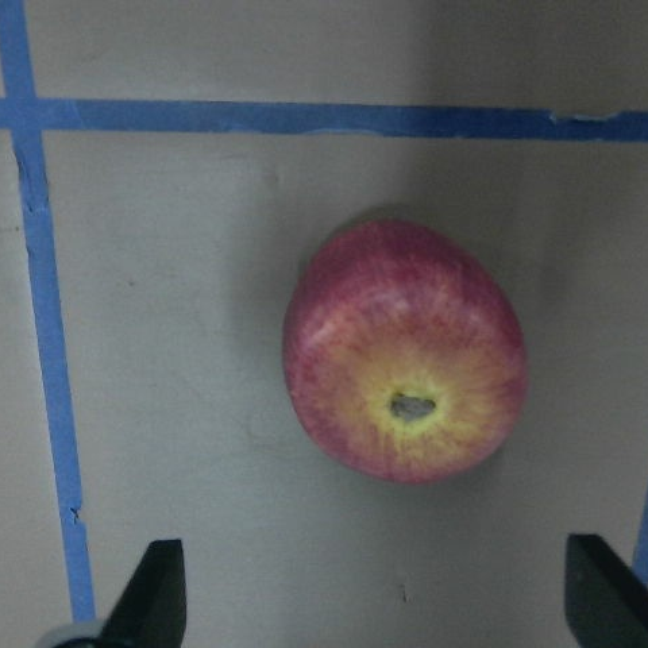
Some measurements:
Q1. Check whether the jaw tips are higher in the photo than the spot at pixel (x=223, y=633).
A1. Yep.

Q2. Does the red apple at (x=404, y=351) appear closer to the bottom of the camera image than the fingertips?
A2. Nope.

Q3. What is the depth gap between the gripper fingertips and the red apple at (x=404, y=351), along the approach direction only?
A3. I'd say 1.4 cm.

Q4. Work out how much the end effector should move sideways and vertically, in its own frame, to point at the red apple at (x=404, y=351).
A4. Shift 1.0 cm right and 4.9 cm up.

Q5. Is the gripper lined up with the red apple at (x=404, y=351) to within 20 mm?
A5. nope

